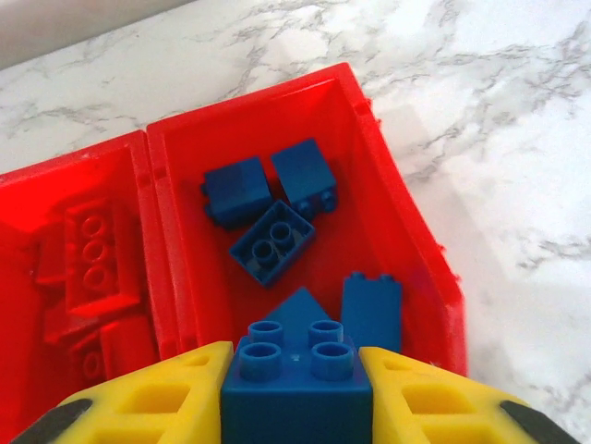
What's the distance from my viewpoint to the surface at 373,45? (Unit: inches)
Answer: 12.1 inches
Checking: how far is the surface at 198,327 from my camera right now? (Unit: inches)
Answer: 6.2 inches
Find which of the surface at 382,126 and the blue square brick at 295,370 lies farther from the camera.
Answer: The surface at 382,126
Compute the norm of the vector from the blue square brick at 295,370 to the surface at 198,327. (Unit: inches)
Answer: 3.5 inches
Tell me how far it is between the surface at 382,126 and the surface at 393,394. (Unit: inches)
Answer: 9.4 inches
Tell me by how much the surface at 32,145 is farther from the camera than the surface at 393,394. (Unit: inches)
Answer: 9.7 inches
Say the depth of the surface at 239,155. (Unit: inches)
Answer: 9.2 inches
